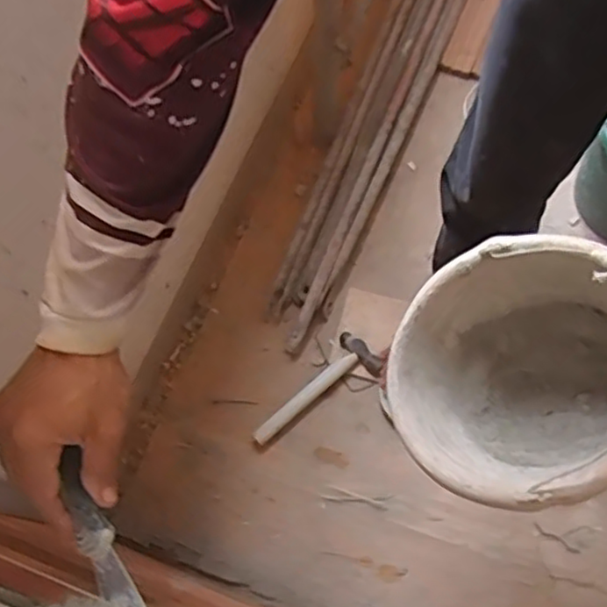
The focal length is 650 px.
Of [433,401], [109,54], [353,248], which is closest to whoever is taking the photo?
[109,54]

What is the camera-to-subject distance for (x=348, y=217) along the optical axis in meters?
1.230

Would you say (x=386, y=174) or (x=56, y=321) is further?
(x=386, y=174)

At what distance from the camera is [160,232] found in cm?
43.9

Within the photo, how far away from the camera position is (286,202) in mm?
1279

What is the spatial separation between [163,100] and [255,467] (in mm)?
785

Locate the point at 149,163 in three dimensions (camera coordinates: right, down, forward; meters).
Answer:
(-0.091, -0.080, 0.409)

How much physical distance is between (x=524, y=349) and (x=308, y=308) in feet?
1.653

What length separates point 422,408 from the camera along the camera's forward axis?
66.2cm

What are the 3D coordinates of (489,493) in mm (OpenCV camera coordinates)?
(174, 178, 591)

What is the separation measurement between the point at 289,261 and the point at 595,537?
2.366 feet

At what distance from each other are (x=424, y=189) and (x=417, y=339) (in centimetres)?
70.9

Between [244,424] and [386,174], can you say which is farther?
[386,174]

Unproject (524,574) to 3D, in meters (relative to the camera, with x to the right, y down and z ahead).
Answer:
(0.363, 0.443, 1.014)

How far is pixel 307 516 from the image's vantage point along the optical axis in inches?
41.19

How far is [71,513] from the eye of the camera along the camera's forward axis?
43.4 centimetres

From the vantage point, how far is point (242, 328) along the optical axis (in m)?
1.192

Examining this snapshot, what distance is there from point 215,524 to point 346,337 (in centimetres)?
39.2

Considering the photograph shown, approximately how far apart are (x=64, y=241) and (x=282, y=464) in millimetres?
737

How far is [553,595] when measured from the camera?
3.280 ft

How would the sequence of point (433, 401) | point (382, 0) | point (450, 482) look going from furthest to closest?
1. point (382, 0)
2. point (433, 401)
3. point (450, 482)

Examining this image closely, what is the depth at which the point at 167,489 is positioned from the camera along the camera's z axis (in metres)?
1.044

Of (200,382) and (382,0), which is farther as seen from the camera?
(382,0)
